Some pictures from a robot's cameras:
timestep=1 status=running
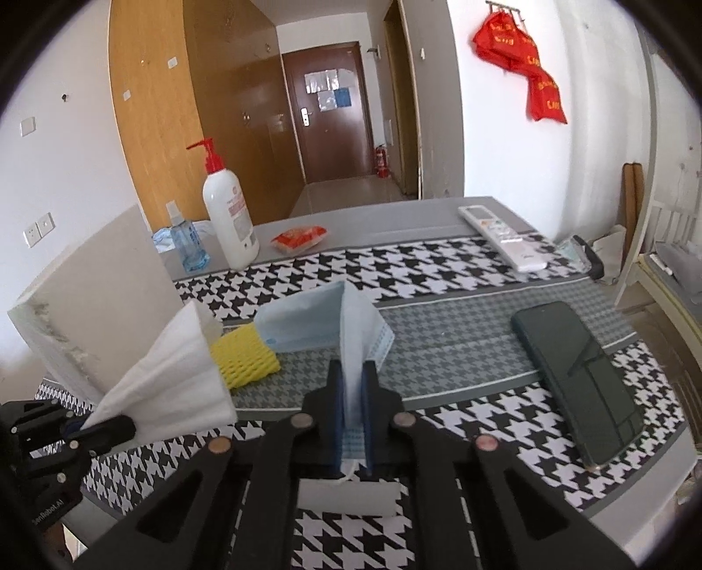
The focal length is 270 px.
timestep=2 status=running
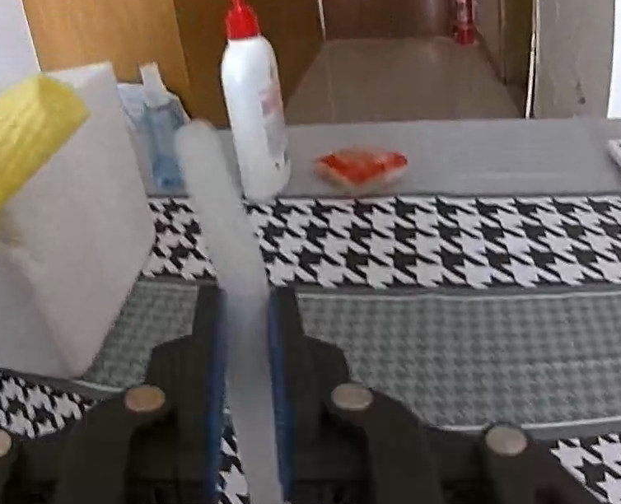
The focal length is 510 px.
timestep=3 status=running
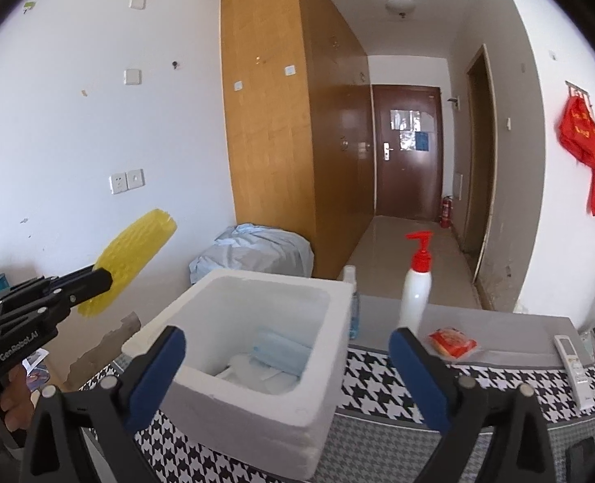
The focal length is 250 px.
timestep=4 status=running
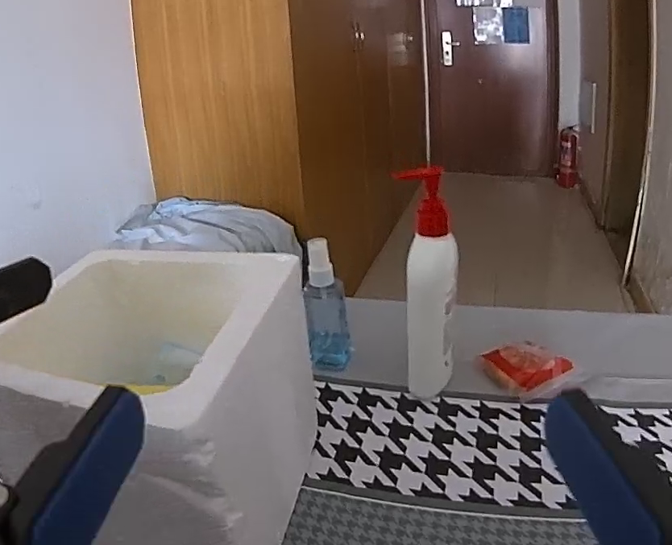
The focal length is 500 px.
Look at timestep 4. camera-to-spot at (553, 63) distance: 3187 mm
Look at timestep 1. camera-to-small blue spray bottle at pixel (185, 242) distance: 369 mm
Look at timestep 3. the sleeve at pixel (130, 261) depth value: 159 mm
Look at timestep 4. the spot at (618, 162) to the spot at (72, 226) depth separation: 1040 mm
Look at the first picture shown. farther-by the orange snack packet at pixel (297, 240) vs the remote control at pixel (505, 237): 63 mm
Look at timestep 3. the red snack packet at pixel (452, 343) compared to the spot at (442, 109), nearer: the red snack packet at pixel (452, 343)
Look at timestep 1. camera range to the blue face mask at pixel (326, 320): 161 mm
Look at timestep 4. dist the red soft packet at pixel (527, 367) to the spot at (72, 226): 1343 mm
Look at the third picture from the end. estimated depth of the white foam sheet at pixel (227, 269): 121 mm
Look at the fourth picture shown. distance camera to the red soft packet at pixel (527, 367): 412 mm
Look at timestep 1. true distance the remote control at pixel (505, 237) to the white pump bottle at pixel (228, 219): 369 mm
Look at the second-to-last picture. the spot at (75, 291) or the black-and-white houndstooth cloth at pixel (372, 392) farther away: the black-and-white houndstooth cloth at pixel (372, 392)
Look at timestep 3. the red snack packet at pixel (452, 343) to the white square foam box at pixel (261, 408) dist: 339 mm
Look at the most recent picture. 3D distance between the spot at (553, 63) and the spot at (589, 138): 702 mm
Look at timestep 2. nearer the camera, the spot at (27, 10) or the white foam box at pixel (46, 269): the white foam box at pixel (46, 269)
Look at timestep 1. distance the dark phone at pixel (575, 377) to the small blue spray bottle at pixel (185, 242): 519 mm
